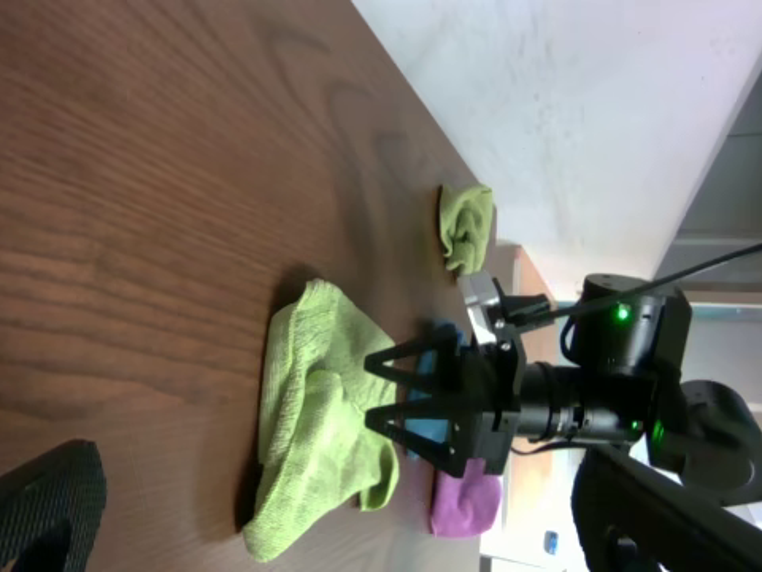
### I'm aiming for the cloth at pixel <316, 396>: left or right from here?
left

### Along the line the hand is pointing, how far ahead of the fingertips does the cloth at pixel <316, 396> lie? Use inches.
approximately 8.8 in

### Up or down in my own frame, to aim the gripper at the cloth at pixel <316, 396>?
down

